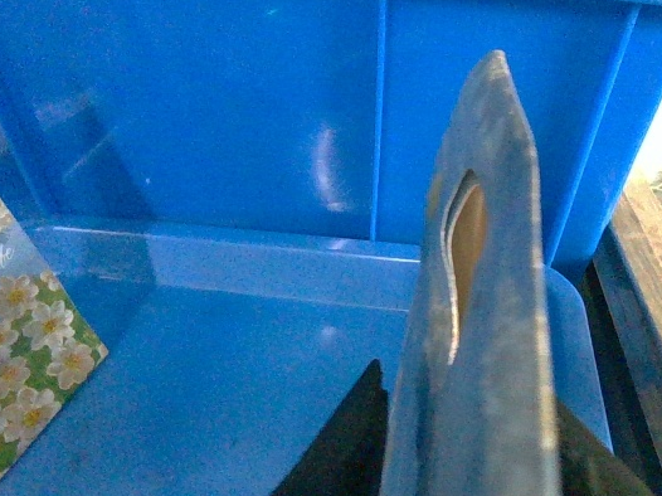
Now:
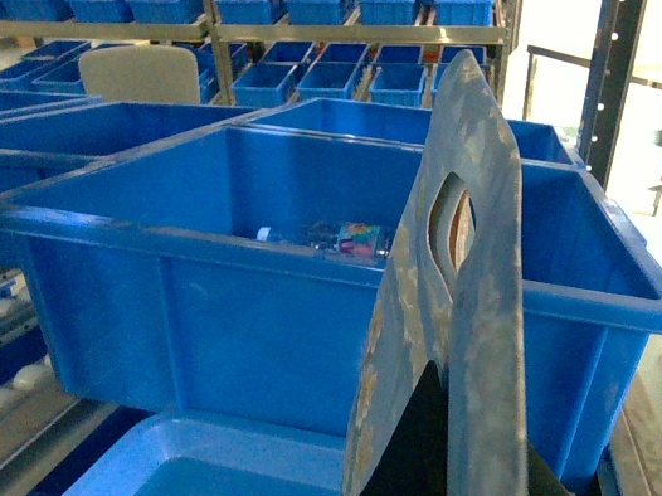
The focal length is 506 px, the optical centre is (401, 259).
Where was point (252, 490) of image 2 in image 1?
[153, 301]
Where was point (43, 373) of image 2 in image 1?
out of view
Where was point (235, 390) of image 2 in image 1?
[112, 174]
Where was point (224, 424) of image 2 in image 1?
[107, 224]
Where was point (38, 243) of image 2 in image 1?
out of view
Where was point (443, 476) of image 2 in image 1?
on the gripper
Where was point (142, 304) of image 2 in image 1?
out of view
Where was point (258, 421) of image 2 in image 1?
[154, 217]
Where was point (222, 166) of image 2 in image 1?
out of view
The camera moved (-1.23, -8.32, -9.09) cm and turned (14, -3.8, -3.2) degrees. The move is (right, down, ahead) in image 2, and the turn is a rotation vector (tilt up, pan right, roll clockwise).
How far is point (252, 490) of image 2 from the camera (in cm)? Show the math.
Same point in image 1: (153, 301)
Lens distortion: small
Without the rotation = (153, 301) rotated by (-14, 3.8, 3.2) degrees = (177, 414)
Shift in y = 414 - 490 = -76 px
Pixels from centre = 414 - 259 = 155 px
Depth = (focal length × move down - pixels from centre × move ahead) / shift = (506 × (-8.32) - 155 × (-9.09)) / (-76) = (-4209.92 - (-1408.95)) / (-76) = -2800.97 / (-76) = 36.9 cm
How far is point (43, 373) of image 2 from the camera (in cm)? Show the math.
Same point in image 1: out of view, so can't triangulate
Depth by eye ≈ 47.8 cm
